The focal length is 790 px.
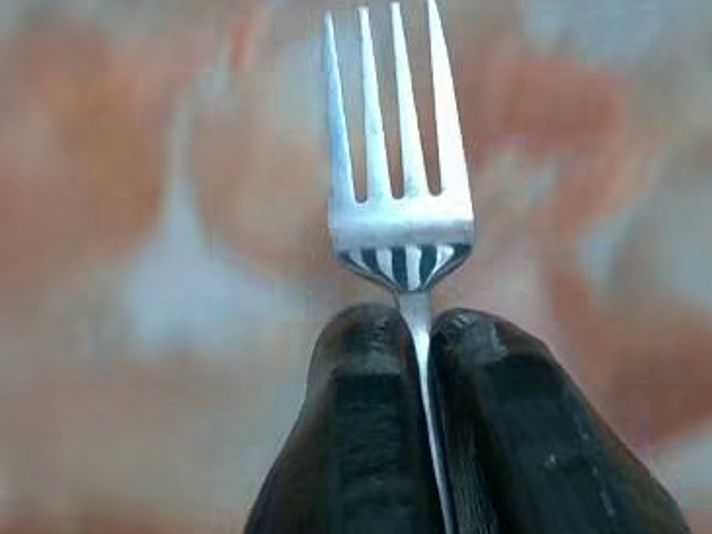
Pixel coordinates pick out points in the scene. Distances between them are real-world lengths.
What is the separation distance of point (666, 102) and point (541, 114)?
0.096 ft

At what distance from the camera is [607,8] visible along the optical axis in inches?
8.47

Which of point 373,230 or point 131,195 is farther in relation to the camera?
point 131,195

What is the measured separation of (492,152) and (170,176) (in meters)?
0.072

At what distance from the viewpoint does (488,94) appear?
189 mm

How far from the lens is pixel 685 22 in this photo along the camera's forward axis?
209mm

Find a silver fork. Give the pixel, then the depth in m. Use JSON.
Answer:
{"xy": [400, 223], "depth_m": 0.134}

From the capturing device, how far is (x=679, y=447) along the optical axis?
123 millimetres

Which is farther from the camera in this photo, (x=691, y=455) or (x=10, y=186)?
(x=10, y=186)

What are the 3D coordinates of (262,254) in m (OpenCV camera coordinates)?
(-0.019, -0.002, 0.156)

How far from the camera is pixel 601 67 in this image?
0.195 m

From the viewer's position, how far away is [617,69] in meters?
0.195

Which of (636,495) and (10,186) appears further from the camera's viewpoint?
(10,186)

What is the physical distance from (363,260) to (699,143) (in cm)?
8.9

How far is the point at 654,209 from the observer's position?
0.525ft

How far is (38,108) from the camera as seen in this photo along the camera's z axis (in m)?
0.197

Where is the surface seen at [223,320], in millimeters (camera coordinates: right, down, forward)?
(-25, 10, 145)
